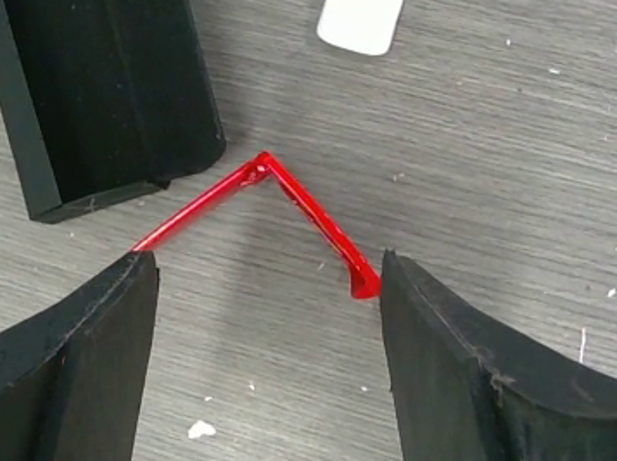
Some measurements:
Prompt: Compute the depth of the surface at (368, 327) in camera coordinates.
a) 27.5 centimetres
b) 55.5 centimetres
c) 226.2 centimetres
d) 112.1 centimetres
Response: a)

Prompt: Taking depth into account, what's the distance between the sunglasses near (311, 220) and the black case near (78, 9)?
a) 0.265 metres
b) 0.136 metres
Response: b)

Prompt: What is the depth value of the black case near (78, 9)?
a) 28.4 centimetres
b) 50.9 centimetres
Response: a)

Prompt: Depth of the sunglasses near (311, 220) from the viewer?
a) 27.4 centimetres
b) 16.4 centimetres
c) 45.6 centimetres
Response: a)

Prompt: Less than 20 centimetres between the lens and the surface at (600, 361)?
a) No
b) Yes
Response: a)

